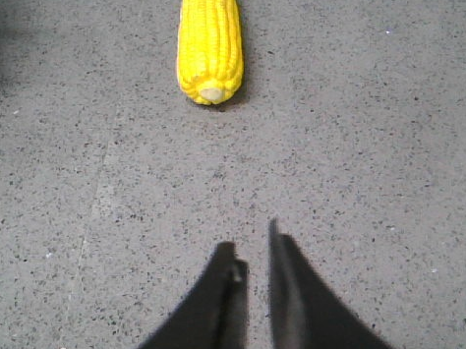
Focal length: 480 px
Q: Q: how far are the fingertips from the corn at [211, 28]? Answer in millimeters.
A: around 289 millimeters
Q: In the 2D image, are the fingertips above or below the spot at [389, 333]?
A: above
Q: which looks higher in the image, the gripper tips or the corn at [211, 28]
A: the corn at [211, 28]
